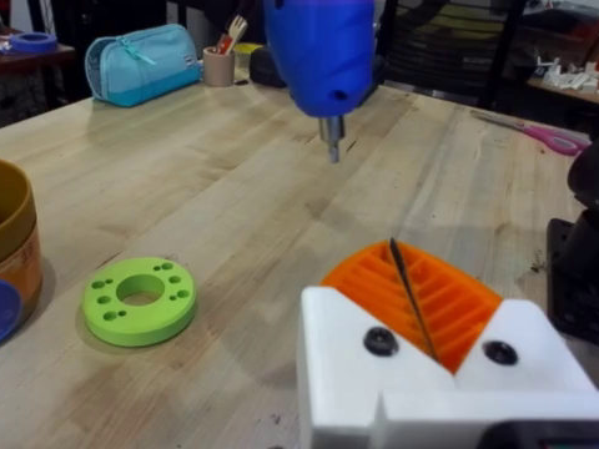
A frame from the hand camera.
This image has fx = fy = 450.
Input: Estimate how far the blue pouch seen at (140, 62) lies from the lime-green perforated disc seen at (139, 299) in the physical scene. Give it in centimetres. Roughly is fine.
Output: 48
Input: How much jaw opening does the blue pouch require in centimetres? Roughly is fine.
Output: 11
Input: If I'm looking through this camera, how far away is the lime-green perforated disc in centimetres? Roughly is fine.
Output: 37
